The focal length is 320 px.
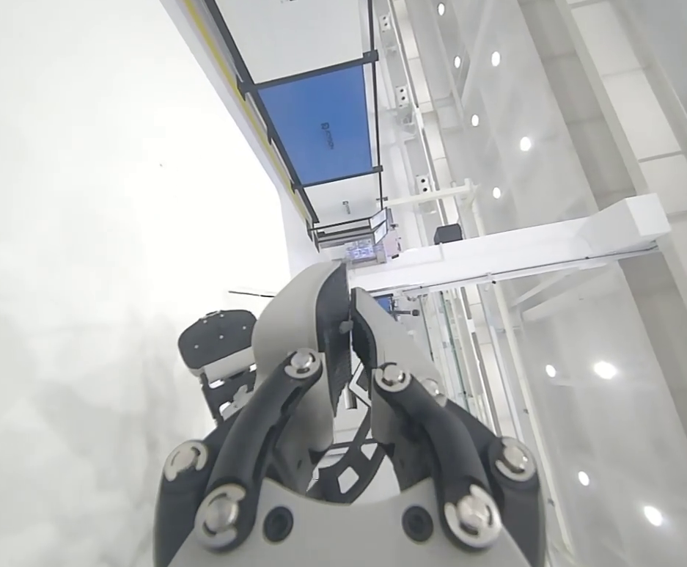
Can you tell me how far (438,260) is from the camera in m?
3.067

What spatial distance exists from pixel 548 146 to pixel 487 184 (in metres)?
0.998

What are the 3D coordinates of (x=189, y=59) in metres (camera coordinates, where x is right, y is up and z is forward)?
(-0.188, 0.276, 0.388)

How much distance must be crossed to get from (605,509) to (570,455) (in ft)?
1.702

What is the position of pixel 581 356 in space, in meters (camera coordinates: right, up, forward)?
(2.497, -0.742, 3.452)

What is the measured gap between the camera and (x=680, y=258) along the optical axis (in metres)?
2.317

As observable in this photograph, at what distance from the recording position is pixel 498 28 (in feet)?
11.880

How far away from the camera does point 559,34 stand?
3.070 metres

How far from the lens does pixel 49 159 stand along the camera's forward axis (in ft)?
0.647

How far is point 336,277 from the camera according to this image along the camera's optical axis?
0.116 meters

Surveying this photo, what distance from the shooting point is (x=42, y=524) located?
0.562ft

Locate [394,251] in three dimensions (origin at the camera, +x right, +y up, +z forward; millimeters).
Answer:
(533, 347, 3367)

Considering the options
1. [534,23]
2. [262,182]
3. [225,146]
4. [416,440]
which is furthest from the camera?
[534,23]

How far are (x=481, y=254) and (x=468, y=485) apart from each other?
3119 millimetres

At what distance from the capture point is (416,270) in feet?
10.370

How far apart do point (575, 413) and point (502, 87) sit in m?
3.772

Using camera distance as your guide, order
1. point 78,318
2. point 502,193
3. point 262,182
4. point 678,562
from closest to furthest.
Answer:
1. point 78,318
2. point 262,182
3. point 678,562
4. point 502,193

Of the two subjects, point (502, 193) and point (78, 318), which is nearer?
point (78, 318)

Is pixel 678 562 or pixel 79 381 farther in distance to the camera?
pixel 678 562

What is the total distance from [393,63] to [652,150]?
323.0cm

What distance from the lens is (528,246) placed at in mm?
2801

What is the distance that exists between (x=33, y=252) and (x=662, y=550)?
458.9 centimetres

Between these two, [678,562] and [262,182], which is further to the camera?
[678,562]
